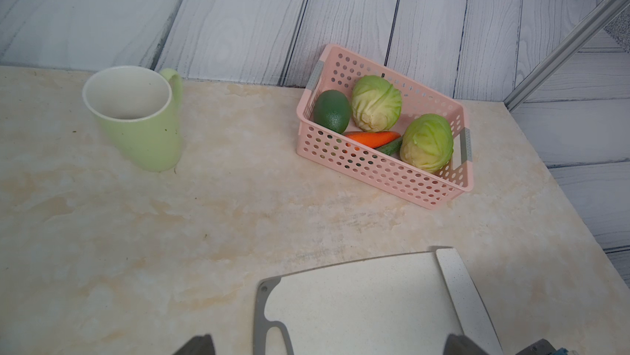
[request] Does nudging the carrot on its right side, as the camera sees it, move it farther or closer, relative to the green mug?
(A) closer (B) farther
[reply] A
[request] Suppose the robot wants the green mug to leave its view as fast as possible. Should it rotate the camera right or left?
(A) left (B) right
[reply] B
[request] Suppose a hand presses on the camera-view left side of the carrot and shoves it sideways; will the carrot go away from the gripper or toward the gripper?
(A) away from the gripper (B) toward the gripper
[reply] A
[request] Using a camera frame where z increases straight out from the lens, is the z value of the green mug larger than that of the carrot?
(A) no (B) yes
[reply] A
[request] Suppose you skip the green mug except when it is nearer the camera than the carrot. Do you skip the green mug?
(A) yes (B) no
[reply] B
